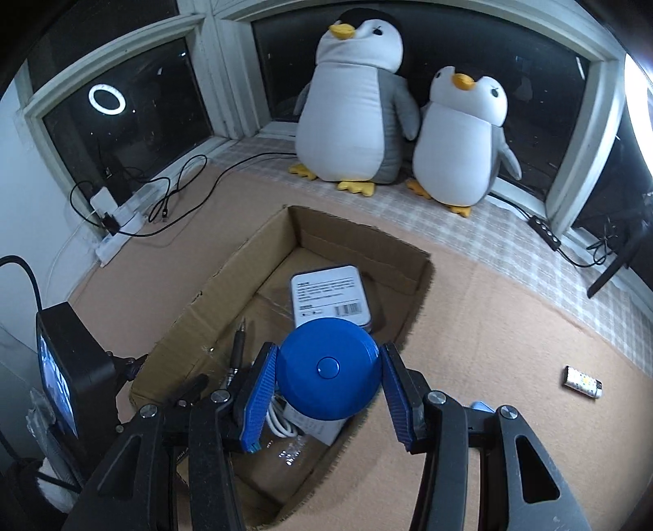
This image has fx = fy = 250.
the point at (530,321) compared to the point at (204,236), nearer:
The point at (530,321)
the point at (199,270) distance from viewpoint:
30.5 centimetres
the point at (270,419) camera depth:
17.7 centimetres
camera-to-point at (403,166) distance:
35.9 centimetres
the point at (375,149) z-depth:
31.4 centimetres
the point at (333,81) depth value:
26.1 centimetres
